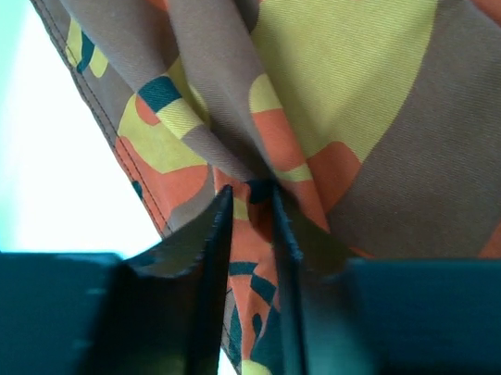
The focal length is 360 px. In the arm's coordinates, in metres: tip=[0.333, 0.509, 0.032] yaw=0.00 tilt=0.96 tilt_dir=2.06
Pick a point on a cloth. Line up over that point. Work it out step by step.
Cloth: at (364, 71)
Spot straight below the gripper: (263, 192)
Gap right in the picture ≈ 0.044 m
Gap up in the picture ≈ 0.048 m
Picture right, in the arm's axes = (cos(yaw), sin(yaw)) = (cos(0.00), sin(0.00)) = (1.000, 0.000)
Picture up, in the arm's axes = (-sin(yaw), cos(yaw)) = (0.000, 1.000)
Move = gap right · picture right + gap up · picture up = 0.044 · (1.000, 0.000) + 0.048 · (0.000, 1.000) = (0.044, 0.048) m
Goal = tip + move = (0.333, 0.509) + (0.044, 0.048) = (0.377, 0.557) m
Length of the move = √(0.044² + 0.048²) = 0.065 m
Lined up already (within 0.02 m)? 0.065 ≥ 0.02, so no
